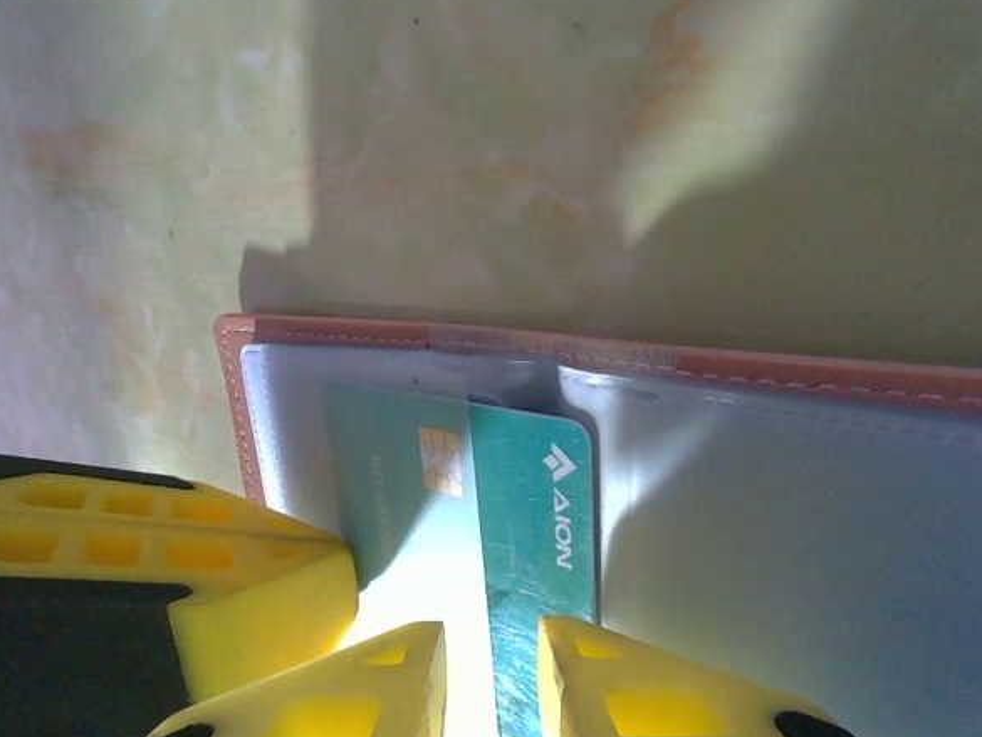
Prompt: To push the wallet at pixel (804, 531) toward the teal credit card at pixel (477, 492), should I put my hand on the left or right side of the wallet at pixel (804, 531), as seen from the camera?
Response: right

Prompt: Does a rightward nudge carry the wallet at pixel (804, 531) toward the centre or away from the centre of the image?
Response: away from the centre

